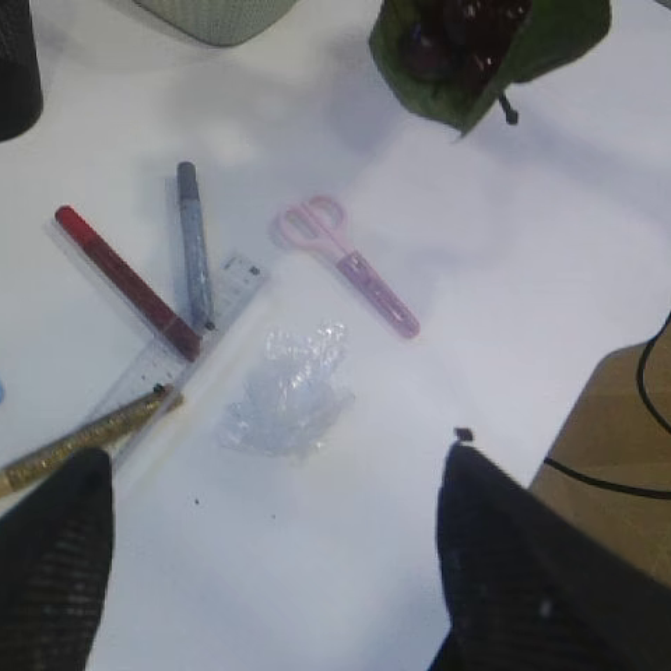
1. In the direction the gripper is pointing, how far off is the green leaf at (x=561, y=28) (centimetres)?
16.7 centimetres
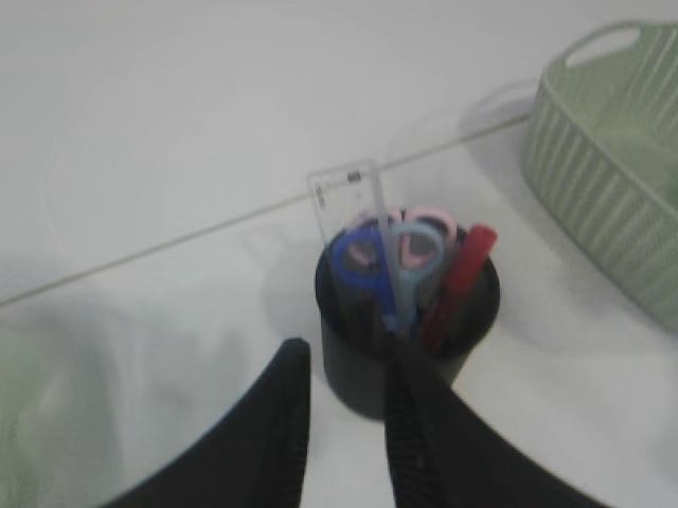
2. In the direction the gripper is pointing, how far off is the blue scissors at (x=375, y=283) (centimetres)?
11.5 centimetres
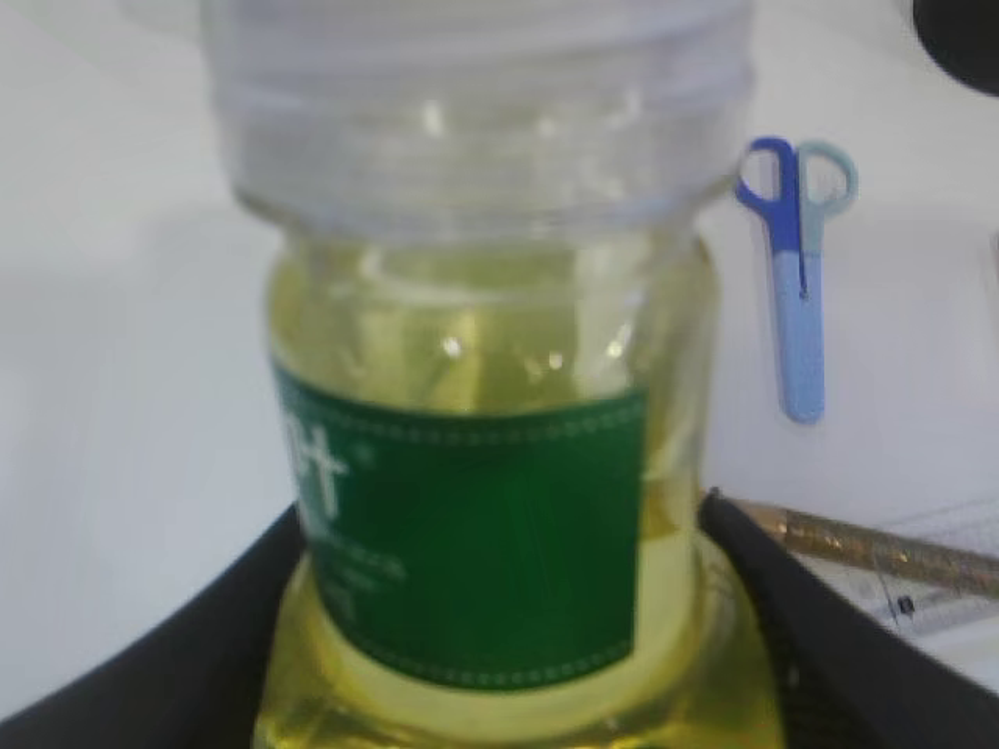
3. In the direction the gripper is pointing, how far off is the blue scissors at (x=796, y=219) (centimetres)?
21.7 centimetres
